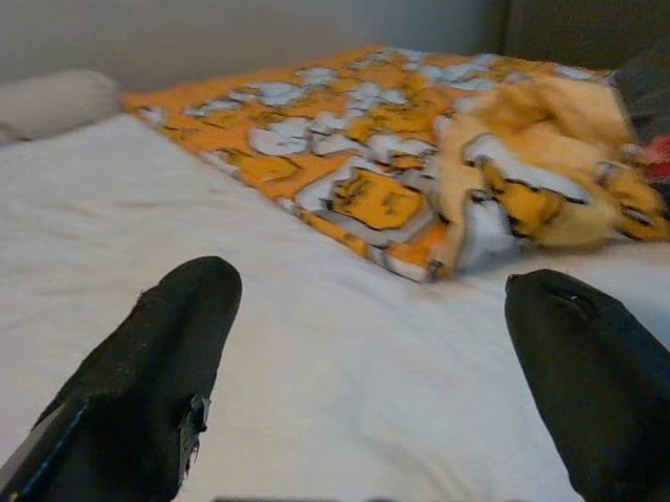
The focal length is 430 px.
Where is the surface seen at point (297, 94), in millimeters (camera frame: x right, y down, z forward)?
(-99, -373, 1013)

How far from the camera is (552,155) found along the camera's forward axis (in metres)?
0.516

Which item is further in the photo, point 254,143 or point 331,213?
point 254,143

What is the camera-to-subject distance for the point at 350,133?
76.7cm

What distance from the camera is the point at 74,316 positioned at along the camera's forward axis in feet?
1.440

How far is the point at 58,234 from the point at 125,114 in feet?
1.667

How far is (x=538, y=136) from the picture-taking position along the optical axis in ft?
1.892

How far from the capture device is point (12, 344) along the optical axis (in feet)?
1.344

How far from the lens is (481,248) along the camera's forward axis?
409 mm

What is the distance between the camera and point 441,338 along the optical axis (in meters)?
0.381

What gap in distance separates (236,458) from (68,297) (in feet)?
0.958

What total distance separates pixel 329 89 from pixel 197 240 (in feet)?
2.106

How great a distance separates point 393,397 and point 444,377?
0.047m

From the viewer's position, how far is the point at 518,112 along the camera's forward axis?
1.982ft

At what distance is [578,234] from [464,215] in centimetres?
12.9

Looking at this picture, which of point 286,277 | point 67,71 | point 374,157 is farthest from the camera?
point 67,71

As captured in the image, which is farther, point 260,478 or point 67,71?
point 67,71

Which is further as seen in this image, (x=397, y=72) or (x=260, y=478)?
(x=397, y=72)

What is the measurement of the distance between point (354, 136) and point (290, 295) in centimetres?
40.2

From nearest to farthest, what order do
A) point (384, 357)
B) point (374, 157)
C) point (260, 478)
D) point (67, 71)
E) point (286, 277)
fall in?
1. point (260, 478)
2. point (384, 357)
3. point (286, 277)
4. point (374, 157)
5. point (67, 71)

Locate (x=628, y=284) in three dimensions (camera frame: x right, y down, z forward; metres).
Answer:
(0.290, 0.034, 0.423)

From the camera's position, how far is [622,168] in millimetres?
463

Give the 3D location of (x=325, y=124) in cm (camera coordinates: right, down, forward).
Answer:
(-2.7, -24.4, 82.3)
